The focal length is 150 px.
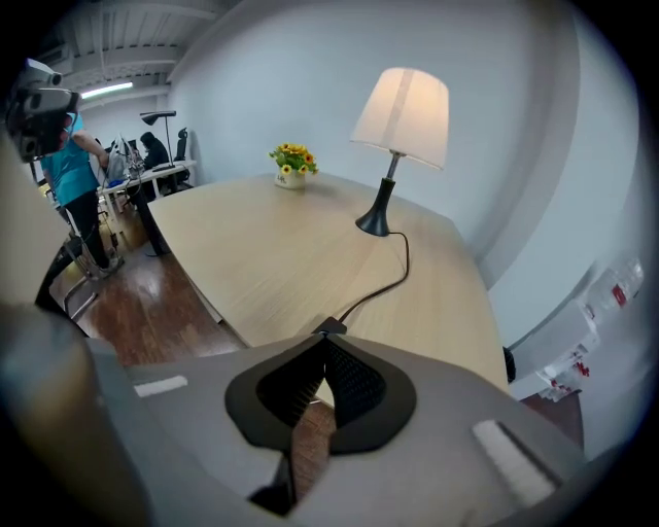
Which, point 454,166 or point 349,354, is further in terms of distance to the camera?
point 454,166

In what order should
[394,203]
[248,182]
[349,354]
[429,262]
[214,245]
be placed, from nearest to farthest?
[349,354]
[214,245]
[429,262]
[248,182]
[394,203]

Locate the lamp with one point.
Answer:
(403, 103)

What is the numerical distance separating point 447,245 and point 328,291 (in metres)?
0.434

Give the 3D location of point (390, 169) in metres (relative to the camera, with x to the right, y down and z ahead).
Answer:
(0.139, -0.204, 0.305)

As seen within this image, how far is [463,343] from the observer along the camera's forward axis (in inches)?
6.61

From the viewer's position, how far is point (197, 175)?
2092mm

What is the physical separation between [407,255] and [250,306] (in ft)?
0.994

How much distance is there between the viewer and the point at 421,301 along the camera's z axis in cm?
22.3

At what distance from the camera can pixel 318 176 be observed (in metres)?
0.817

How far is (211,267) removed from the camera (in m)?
0.203

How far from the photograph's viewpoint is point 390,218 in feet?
1.578

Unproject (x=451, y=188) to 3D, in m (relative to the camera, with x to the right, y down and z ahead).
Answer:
(0.640, -0.371, 0.641)

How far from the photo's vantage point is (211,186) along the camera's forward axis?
1.577 feet

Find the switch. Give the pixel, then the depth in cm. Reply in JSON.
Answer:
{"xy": [330, 326], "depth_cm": 15.4}

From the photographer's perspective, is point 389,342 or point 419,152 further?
point 419,152

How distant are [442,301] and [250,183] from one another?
707 millimetres

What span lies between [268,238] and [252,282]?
11.1 cm

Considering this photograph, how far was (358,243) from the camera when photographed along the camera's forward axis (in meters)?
0.322
